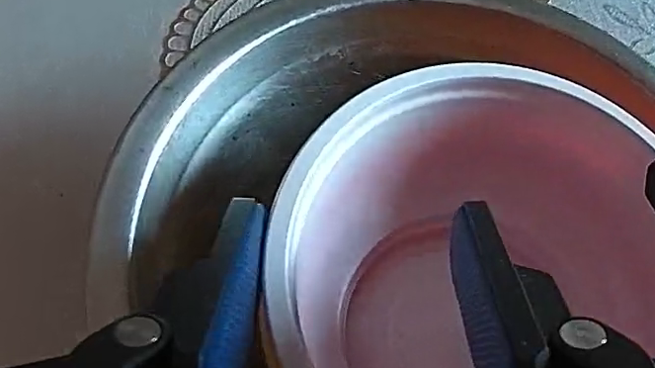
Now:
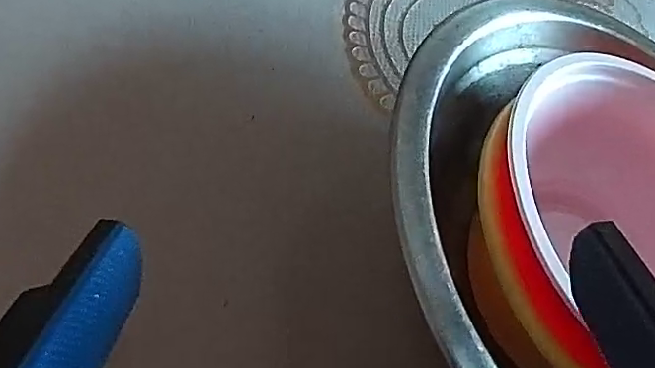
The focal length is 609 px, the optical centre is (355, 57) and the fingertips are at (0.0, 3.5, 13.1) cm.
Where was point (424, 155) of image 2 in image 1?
[127, 254]
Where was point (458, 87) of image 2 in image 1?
[205, 139]
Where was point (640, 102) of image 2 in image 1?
[475, 90]
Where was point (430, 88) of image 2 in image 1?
[142, 156]
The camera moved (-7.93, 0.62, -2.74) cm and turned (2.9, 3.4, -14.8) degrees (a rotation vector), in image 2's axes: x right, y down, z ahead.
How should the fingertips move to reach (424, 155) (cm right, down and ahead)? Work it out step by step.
In image 1: (127, 254)
Lens distortion: large, but it has little effect on this depth
Without the rotation = (127, 254) rotated by (-2.9, -3.4, 14.8) degrees = (32, 221)
Shift in x = 32 − 424 = -392 px
Pixels from centre = 32 − 355 = -323 px
Depth = (focal length × move right − pixels from centre × move ahead) ÷ shift = (609 × (-7.93) − (-323) × (-2.74)) ÷ (-392) = (-4829.37 − 885.02) ÷ (-392) = -5714.39 ÷ (-392) = 14.6 cm
Right of the camera = (x − centre x) × depth ÷ focal length = (424 − 355) × 14.6 ÷ 609 = 1.7 cm
Down from the camera = (y − centre y) × depth ÷ focal length = (155 − 57) × 14.6 ÷ 609 = 2.3 cm
From the fingertips = (right, down, depth) − fingertips = (1.7, 2.3, 14.6) − (0.0, 3.5, 13.1) = (1.7, -1.2, 1.5) cm
Is that point where the fingertips would close? no
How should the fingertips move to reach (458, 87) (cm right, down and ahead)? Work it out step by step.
In image 1: (205, 139)
Lens distortion: small
Without the rotation = (205, 139) rotated by (-2.9, -3.4, 14.8) degrees = (145, 125)
Shift in x = 145 − 458 = -313 px
Pixels from centre = 145 − 355 = -210 px
Depth = (focal length × move right − pixels from centre × move ahead) ÷ shift = (609 × (-7.93) − (-210) × (-2.74)) ÷ (-313) = (-4829.37 − 575.4) ÷ (-313) = -5404.77 ÷ (-313) = 17.3 cm
Right of the camera = (x − centre x) × depth ÷ focal length = (458 − 355) × 17.3 ÷ 609 = 2.9 cm
Down from the camera = (y − centre y) × depth ÷ focal length = (87 − 57) × 17.3 ÷ 609 = 0.9 cm
From the fingertips = (right, down, depth) − fingertips = (2.9, 0.9, 17.3) − (0.0, 3.5, 13.1) = (2.9, -2.6, 4.2) cm
Is that point where the fingertips would close? no
